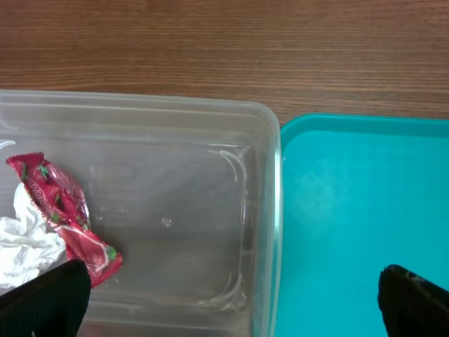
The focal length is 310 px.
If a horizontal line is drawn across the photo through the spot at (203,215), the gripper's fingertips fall below it.
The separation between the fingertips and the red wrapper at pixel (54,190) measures 23.9 centimeters.
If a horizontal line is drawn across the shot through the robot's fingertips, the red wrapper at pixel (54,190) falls above it.
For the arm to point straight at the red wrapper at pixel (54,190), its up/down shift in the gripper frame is 6.3 centimeters down.
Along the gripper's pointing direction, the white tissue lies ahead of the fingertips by 12.5 centimeters.
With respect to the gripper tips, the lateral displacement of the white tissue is 18.8 centimeters to the left.
